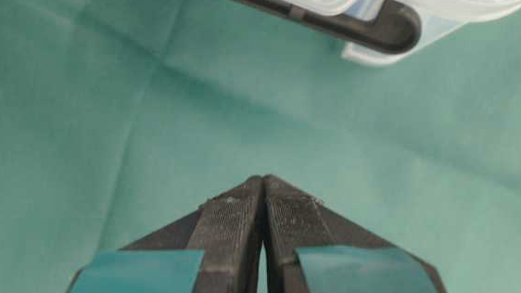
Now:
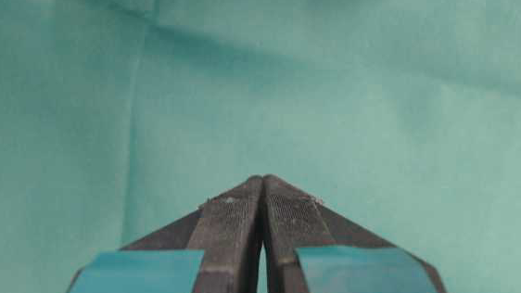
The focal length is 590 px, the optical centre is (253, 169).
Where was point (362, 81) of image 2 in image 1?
[345, 143]
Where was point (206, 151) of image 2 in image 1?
[191, 187]
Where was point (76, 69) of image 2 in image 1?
[82, 92]
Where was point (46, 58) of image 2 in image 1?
[55, 78]
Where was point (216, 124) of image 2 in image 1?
[205, 164]
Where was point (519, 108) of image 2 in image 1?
[482, 189]
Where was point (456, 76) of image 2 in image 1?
[429, 152]
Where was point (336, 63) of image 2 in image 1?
[323, 124]
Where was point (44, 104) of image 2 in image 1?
[44, 120]
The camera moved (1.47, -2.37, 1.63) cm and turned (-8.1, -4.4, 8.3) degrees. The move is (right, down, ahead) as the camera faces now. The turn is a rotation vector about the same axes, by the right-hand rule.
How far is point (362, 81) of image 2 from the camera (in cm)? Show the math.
Same point in image 1: (345, 143)
Lens distortion: small
Corrected for the turn = (345, 143) rotated by (8.1, 4.4, -8.3) degrees = (383, 41)
Disparity in y = 41 - 81 = -40 px
Pixels from centre = 41 - 169 = -128 px
Depth = (focal length · move down - pixels from centre · move ahead) / disparity = (590 · (-2.37) - (-128) · 1.63) / (-40) = (-1398.3 - (-208.64)) / (-40) = -1189.66 / (-40) = 29.7 cm
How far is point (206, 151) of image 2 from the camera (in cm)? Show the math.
Same point in image 1: (191, 187)
Lens distortion: small
Corrected for the turn = (191, 187) rotated by (8.1, 4.4, -8.3) degrees = (233, 109)
Disparity in y = 109 - 151 = -42 px
Pixels from centre = 109 - 169 = -60 px
Depth = (focal length · move down - pixels from centre · move ahead) / disparity = (590 · (-2.37) - (-60) · 1.63) / (-42) = (-1398.3 - (-97.8)) / (-42) = -1300.5 / (-42) = 31.0 cm
